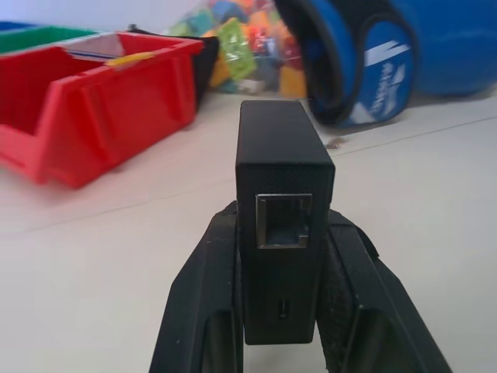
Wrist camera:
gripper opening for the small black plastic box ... 1.9 cm
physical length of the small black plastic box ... 7.1 cm
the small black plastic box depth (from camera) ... 6.8 cm
